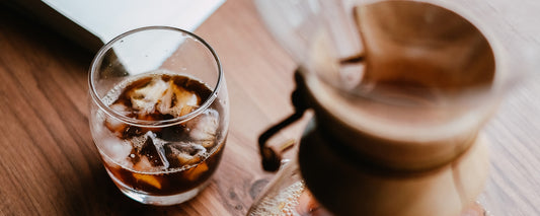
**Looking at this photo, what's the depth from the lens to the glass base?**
52.2 cm.

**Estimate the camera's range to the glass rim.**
47.8 cm.

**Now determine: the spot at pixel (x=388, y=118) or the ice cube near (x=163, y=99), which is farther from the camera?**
The ice cube near (x=163, y=99).

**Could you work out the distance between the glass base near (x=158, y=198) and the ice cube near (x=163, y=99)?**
6.3 cm.

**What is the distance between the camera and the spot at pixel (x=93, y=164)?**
55.7 cm.

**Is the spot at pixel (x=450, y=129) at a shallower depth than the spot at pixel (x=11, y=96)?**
Yes.

